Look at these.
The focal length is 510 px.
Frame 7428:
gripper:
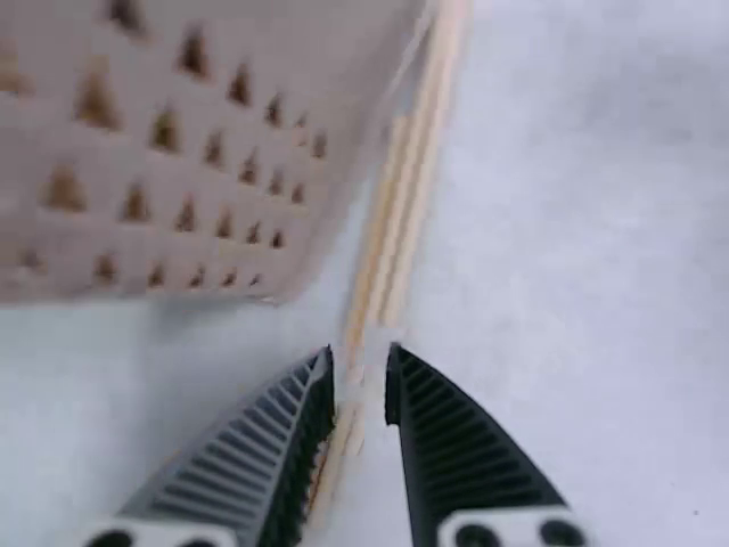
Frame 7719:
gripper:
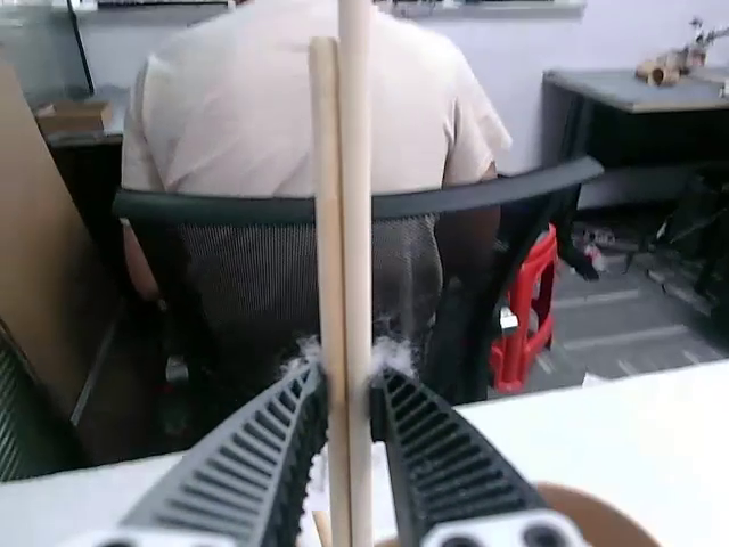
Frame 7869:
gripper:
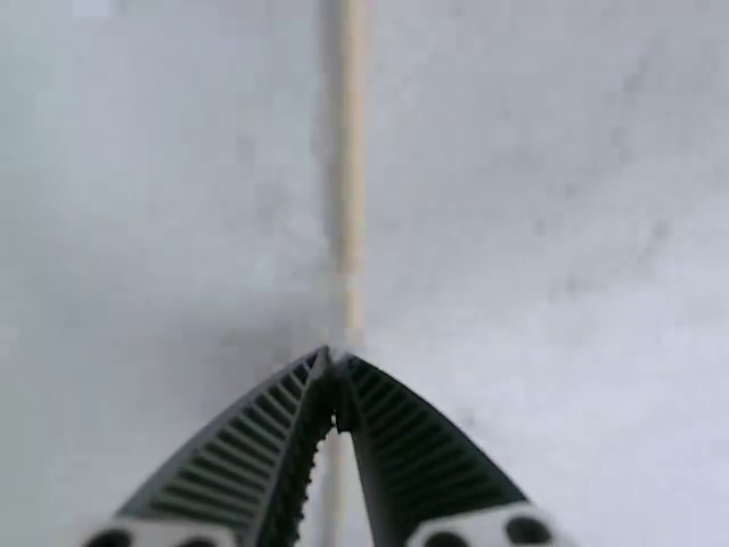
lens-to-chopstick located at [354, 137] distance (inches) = 5
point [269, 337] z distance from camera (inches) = 6
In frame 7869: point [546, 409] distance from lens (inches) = 6
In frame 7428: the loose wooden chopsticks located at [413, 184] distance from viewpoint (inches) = 7
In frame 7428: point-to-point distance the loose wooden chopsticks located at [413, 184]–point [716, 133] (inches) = 4
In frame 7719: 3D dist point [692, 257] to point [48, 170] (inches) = 95
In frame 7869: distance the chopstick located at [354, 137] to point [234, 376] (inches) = 3
